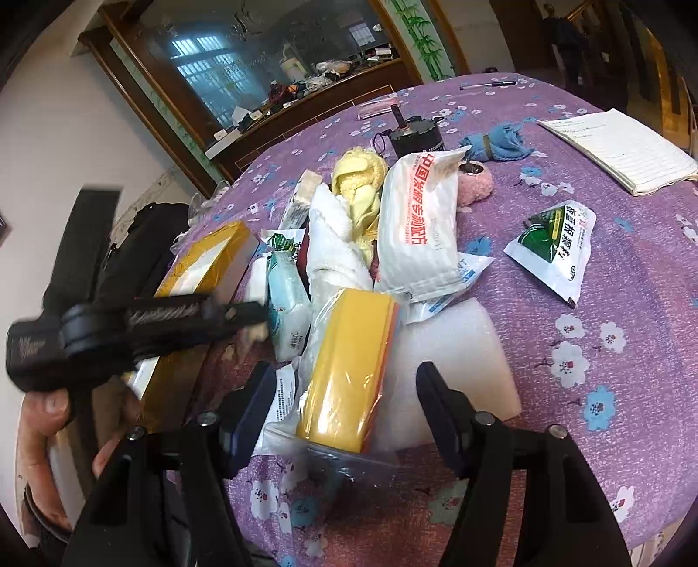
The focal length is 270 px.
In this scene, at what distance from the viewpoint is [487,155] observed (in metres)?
0.228

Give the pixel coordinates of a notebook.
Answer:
(620,148)

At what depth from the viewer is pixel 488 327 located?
0.425 feet

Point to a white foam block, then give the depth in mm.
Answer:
[454, 362], 128 mm

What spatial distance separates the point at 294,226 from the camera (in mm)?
288

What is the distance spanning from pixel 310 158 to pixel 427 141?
339 millimetres

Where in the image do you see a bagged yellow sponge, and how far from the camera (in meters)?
(349, 367), 0.122 meters

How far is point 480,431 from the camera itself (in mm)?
67

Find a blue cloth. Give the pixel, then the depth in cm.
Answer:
[497, 142], 21.4 cm

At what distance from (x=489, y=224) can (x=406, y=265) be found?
9.8 cm

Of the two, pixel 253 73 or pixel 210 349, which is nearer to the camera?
pixel 210 349

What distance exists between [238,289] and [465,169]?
0.900ft

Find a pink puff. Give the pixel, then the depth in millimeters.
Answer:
(476,183), 195 millimeters

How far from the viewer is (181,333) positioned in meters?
0.107

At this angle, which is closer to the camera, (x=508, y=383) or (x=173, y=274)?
(x=508, y=383)

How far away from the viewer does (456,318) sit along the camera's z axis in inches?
5.47

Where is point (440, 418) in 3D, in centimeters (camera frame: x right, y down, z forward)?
(3.2, 4.1, 8.1)

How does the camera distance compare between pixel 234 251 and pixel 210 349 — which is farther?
pixel 234 251

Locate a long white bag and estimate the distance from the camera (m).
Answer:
(419,227), 0.145 m

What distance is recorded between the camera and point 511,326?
0.431 feet

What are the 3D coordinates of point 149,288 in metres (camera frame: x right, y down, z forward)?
(-0.981, -0.039, 1.089)

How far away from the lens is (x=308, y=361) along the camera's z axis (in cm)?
14.8

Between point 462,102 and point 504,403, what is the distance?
1.763 feet
